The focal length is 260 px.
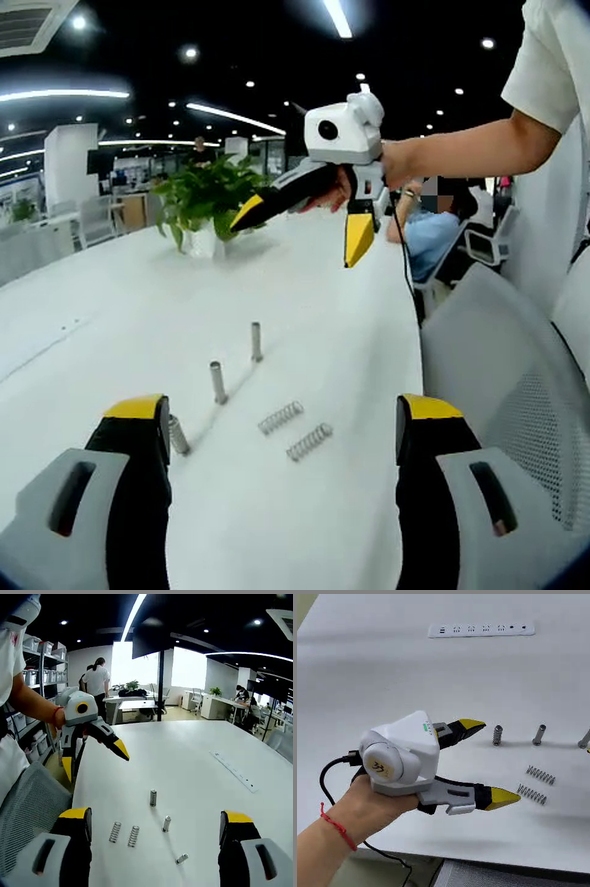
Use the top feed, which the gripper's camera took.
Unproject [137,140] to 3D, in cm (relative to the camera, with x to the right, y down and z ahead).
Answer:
(-356.1, -353.3, 435.9)

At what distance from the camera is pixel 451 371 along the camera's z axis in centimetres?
31.6

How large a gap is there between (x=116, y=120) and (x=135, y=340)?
20.532 ft

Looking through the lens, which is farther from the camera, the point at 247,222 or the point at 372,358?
the point at 372,358

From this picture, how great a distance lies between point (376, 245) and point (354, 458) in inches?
33.78

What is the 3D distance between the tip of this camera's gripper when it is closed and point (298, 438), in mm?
160

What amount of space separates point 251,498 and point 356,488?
9.6cm

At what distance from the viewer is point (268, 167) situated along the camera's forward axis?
5120 millimetres

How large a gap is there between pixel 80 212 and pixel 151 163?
3744 mm

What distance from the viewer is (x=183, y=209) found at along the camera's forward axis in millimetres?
630

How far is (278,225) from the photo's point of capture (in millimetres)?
1178

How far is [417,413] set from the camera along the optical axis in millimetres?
88

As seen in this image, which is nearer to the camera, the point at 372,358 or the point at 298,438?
the point at 298,438

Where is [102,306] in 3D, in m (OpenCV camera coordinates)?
(-0.407, 0.028, 0.443)

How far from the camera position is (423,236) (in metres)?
0.960

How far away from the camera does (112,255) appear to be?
748 mm

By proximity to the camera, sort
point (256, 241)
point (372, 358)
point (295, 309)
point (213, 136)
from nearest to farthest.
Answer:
point (372, 358) → point (295, 309) → point (256, 241) → point (213, 136)

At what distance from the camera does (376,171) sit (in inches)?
9.30

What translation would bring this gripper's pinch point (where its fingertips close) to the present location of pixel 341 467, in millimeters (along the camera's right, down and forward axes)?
(52, 114, 95)

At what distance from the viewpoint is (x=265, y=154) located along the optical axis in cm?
505.8

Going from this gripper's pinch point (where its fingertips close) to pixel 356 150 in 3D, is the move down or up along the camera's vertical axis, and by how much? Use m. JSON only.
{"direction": "up", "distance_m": 0.202}

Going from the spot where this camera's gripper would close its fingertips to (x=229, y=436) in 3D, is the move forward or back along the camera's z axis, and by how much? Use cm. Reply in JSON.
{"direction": "forward", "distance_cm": 12.1}

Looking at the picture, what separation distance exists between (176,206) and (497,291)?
763mm

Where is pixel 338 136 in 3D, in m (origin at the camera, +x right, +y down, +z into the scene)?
(0.048, -0.163, 0.230)

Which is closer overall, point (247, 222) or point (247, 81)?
point (247, 222)

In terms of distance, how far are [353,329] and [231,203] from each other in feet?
1.468

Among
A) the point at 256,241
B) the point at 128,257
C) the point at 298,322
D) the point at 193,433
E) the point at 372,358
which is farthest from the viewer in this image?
the point at 256,241
